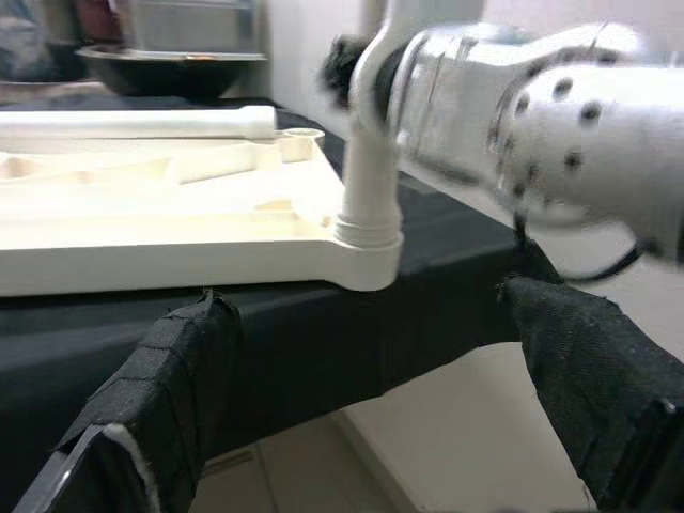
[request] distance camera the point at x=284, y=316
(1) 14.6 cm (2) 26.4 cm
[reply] 2
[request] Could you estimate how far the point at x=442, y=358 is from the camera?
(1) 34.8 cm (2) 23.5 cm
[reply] 1
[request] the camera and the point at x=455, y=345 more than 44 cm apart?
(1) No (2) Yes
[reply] 1
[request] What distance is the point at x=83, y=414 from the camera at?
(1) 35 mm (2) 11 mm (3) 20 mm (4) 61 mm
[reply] 4
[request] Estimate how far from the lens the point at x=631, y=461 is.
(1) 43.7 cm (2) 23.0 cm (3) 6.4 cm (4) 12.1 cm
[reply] 3
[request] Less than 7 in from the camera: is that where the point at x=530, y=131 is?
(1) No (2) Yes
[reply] 2
